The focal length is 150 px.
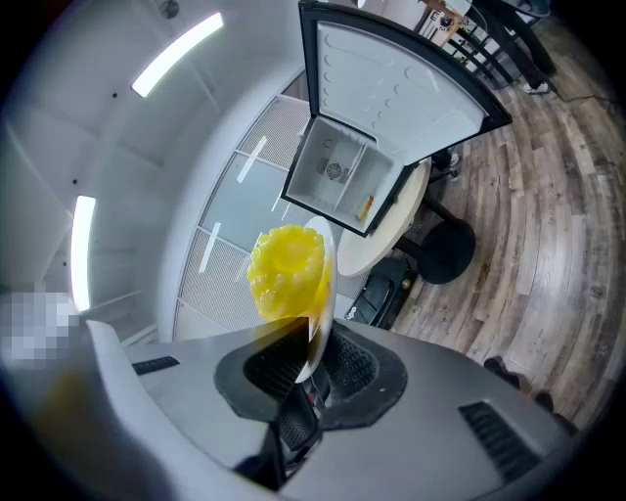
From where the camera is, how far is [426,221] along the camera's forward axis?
121.5 cm

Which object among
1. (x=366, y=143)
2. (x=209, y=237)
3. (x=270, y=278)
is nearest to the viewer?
(x=270, y=278)

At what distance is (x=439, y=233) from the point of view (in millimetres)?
1002

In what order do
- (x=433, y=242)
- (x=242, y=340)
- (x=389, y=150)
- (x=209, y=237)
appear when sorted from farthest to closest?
(x=209, y=237)
(x=433, y=242)
(x=389, y=150)
(x=242, y=340)

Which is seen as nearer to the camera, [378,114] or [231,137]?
[378,114]

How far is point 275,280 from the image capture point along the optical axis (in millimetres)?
100

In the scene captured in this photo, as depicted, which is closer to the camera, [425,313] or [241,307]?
[425,313]

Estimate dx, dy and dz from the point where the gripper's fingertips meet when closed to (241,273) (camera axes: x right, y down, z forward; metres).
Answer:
(-0.874, 0.264, 1.539)

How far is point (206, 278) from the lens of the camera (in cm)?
163.9

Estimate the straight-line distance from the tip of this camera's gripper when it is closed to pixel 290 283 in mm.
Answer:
31

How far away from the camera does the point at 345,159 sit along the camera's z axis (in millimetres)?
694

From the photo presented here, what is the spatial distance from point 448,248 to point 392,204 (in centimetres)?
71.9

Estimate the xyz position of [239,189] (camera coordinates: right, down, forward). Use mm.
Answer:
(-897, -686, 1577)

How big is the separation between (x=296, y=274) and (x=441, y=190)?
164.9 centimetres

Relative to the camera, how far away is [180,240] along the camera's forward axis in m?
1.599

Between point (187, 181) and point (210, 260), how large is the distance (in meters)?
1.145

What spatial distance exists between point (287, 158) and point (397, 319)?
2021 millimetres

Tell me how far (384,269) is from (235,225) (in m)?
1.704

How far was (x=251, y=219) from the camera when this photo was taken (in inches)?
63.00

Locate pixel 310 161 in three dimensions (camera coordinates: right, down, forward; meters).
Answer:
(-0.021, -0.431, 0.686)

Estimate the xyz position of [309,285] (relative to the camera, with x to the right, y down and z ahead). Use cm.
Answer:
(-0.4, 2.6, 10.0)

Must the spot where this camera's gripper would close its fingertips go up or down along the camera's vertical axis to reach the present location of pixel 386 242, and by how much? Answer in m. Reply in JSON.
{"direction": "up", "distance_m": 0.072}

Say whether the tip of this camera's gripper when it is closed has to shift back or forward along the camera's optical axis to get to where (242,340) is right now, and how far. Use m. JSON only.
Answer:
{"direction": "back", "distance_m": 0.041}

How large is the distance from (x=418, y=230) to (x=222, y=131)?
2672 mm

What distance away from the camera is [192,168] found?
1.519 metres

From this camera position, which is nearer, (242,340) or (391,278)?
(242,340)

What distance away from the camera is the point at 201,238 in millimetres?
1604
